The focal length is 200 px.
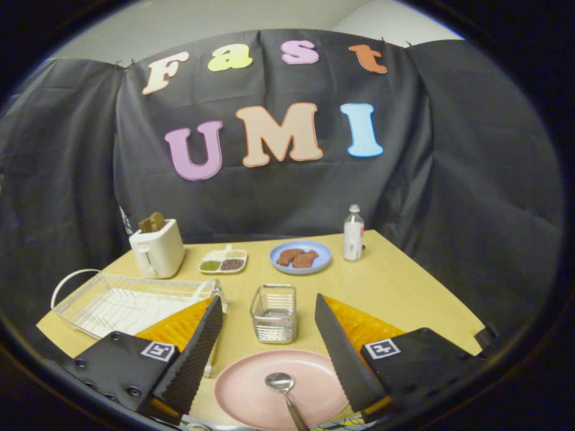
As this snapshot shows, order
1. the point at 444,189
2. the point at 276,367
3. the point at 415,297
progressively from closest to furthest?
the point at 276,367 → the point at 415,297 → the point at 444,189

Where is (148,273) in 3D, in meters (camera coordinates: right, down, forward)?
(-0.460, 0.222, 0.536)

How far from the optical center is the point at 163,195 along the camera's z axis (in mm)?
917

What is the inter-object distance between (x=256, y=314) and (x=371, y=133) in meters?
0.969

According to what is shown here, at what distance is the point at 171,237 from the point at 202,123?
633mm

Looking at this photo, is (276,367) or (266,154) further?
(266,154)

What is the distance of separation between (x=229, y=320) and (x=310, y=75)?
1.182 meters

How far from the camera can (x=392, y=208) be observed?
3.086 feet

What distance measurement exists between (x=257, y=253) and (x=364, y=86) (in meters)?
1.069

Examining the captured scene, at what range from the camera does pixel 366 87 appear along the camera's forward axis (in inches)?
30.97

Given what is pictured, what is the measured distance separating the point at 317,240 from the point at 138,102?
4.264 feet

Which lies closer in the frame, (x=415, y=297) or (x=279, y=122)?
(x=415, y=297)

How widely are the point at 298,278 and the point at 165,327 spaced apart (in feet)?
1.726

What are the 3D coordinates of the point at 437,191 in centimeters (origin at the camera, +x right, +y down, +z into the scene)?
(77.9, -14.8, 83.2)

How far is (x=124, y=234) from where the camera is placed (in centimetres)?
93.5

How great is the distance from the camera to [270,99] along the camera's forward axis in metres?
0.808

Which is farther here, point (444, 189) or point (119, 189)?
point (119, 189)

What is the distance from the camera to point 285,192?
941mm

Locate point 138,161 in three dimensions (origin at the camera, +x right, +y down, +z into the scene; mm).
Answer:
(-799, -351, 845)

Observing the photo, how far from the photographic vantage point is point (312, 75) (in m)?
0.776

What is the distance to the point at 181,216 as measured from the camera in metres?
0.959

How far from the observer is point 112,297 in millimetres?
403

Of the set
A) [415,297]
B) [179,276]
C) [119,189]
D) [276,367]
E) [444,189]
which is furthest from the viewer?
[119,189]
